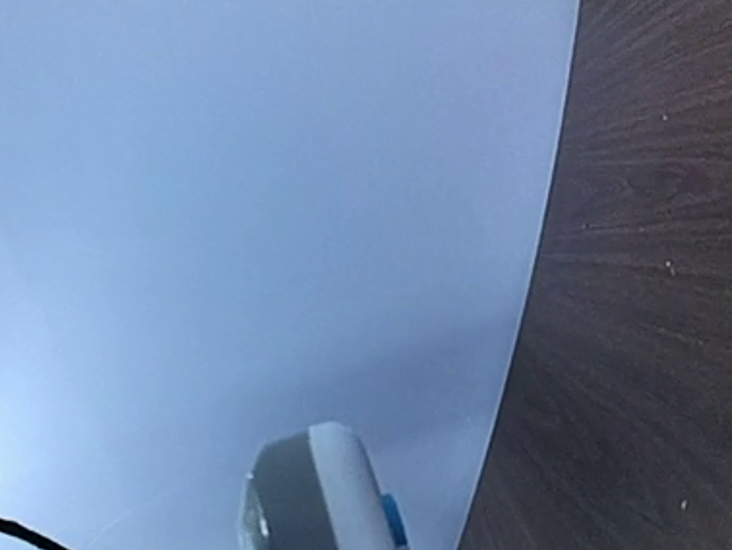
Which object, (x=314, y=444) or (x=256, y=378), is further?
(x=256, y=378)

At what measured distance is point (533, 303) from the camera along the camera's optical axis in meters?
0.65

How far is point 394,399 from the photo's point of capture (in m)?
0.73

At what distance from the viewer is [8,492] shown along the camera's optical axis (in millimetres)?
719

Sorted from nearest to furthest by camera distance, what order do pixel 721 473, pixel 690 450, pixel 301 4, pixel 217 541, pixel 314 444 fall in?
pixel 314 444 → pixel 721 473 → pixel 690 450 → pixel 301 4 → pixel 217 541

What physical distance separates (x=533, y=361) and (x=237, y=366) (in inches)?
12.70

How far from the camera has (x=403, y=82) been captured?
2.296 feet

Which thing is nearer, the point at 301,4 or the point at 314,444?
the point at 314,444

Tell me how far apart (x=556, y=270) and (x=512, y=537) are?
0.24 meters

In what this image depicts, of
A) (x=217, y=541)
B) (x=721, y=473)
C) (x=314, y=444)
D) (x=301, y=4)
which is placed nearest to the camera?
(x=314, y=444)

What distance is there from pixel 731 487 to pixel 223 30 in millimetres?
648

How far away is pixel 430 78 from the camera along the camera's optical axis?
2.298 feet

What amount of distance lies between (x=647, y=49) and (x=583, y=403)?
27.8 cm

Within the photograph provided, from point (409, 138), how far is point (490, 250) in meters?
0.15

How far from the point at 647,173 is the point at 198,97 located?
47.5 centimetres

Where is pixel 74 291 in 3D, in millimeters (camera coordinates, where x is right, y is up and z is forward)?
(-333, -18, 701)

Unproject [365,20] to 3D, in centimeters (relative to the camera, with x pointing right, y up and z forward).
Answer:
(0.2, 28.2, 69.3)

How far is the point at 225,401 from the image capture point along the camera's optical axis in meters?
0.72

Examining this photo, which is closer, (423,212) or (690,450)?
(690,450)

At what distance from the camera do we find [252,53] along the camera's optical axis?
0.69 metres

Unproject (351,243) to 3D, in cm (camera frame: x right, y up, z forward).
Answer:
(-1.6, 3.4, 71.0)

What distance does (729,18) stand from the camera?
347 mm

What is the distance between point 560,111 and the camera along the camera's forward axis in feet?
2.31
